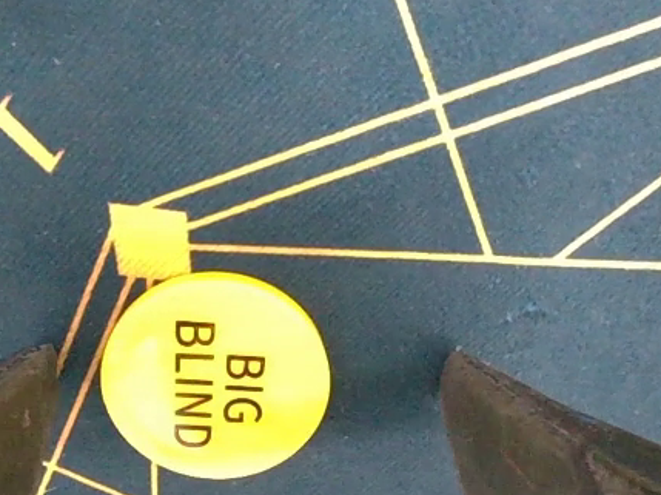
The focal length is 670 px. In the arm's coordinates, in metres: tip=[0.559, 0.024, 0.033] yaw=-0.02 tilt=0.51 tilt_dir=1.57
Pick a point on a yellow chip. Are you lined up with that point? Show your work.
Yellow chip: pixel (216, 373)
Going straight down, the gripper lands at: (245, 363)
Error right in the picture ≈ -0.006 m
Error up in the picture ≈ 0.001 m
Picture right, in the arm's axes = (cos(yaw), sin(yaw)) = (cos(-0.02), sin(-0.02)) = (1.000, -0.020)
Picture up, in the arm's axes = (-sin(yaw), cos(yaw)) = (0.020, 1.000)
Move = error right × picture right + error up × picture up = -0.006 × (1.000, -0.020) + 0.001 × (0.020, 1.000) = (-0.006, 0.001) m
New position = tip + move = (0.559, 0.024) + (-0.006, 0.001) = (0.553, 0.025) m
Length of the move = √((-0.006)² + 0.001²) = 0.006 m
Lined up (within 0.02 m)? 0.006 < 0.02, so yes
